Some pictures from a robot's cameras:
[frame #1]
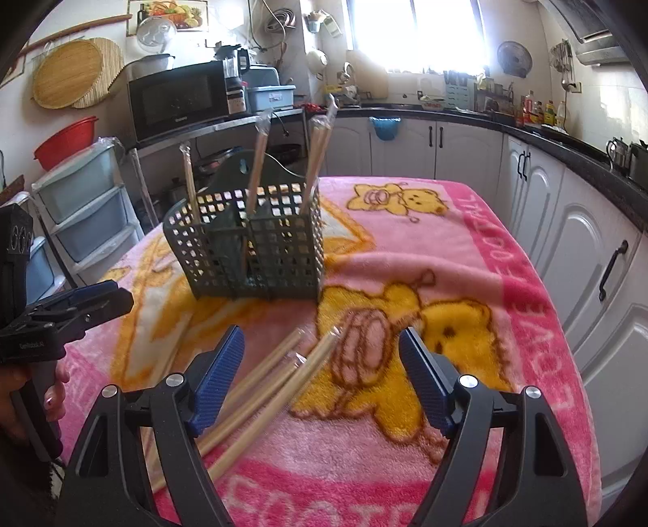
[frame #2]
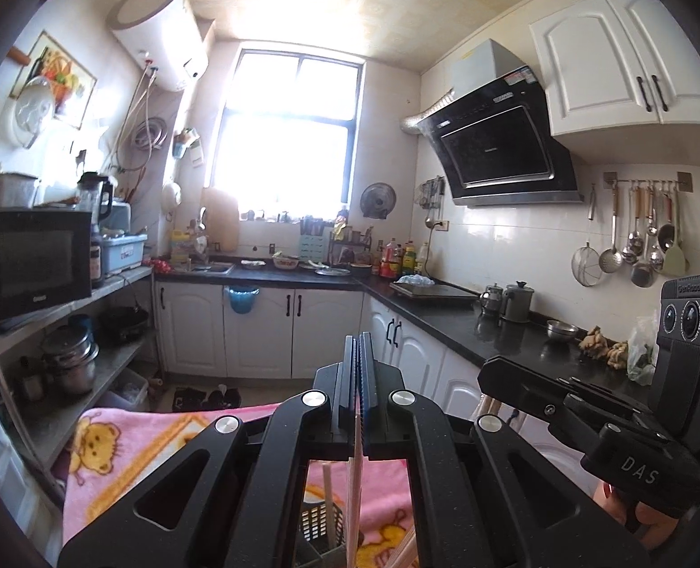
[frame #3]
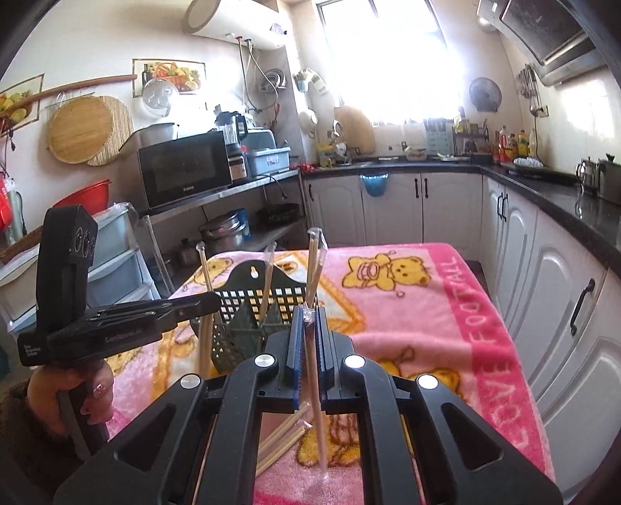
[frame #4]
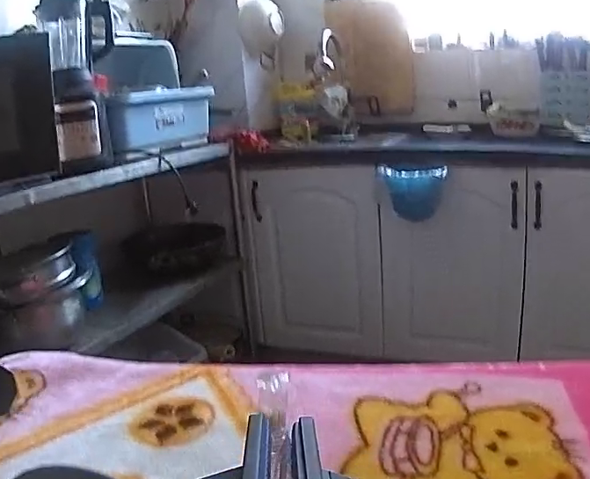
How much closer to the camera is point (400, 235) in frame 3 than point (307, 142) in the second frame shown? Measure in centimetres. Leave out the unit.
47.6
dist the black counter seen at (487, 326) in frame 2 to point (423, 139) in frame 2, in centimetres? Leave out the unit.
176.1
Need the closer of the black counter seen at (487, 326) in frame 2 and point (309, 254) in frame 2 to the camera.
black counter seen at (487, 326) in frame 2
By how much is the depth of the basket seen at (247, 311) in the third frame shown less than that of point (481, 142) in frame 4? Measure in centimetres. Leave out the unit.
111.7
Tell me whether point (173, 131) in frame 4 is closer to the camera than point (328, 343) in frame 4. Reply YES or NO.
YES
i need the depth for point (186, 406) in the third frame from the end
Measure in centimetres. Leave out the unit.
123.8
